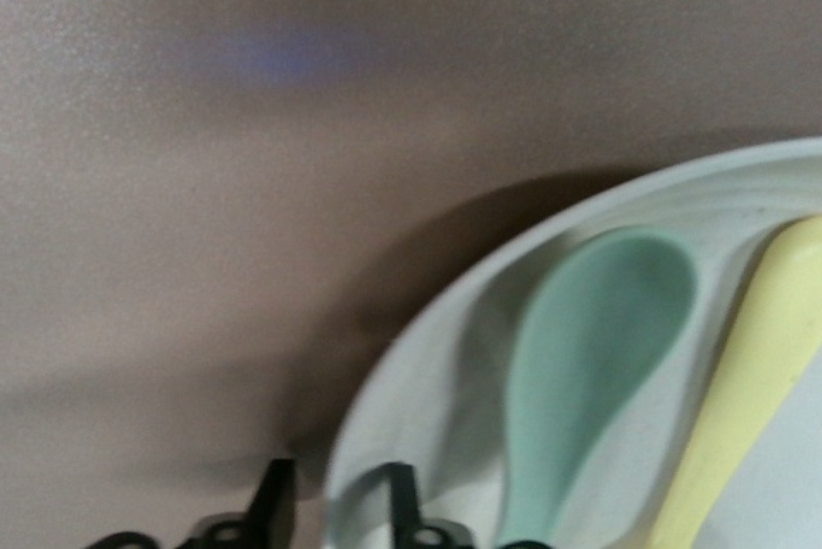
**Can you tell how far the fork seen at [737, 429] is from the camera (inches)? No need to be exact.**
6 in

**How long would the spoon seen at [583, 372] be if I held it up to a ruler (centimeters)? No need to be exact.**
7 cm

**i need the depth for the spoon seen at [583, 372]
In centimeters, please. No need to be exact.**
14 cm

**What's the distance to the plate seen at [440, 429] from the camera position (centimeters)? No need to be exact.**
15 cm

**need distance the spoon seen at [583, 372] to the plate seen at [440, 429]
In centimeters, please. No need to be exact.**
4 cm

